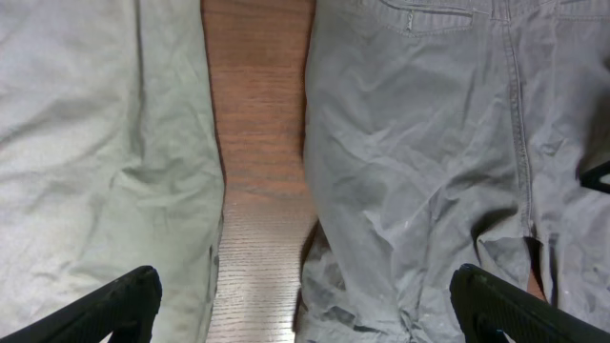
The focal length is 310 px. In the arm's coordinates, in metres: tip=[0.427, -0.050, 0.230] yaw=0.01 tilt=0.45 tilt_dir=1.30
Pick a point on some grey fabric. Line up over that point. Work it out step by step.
Grey fabric: at (458, 85)
Going straight down, the gripper lands at: (277, 198)
Offset right in the picture ≈ 0.202 m
Offset up in the picture ≈ 0.128 m
Picture right, in the arm's axes = (cos(yaw), sin(yaw)) = (cos(0.01), sin(0.01)) = (1.000, 0.010)
Picture up, in the arm's axes = (-sin(yaw), cos(yaw)) = (-0.010, 1.000)
Move = offset right × picture right + offset up × picture up = 0.202 × (1.000, 0.010) + 0.128 × (-0.010, 1.000) = (0.201, 0.130) m
Target = tip + move = (0.427, -0.050) + (0.201, 0.130) = (0.628, 0.080) m
Length of the move = √(0.201² + 0.130²) = 0.239 m
Lined up already (within 0.02 m)? 0.239 ≥ 0.02, so no
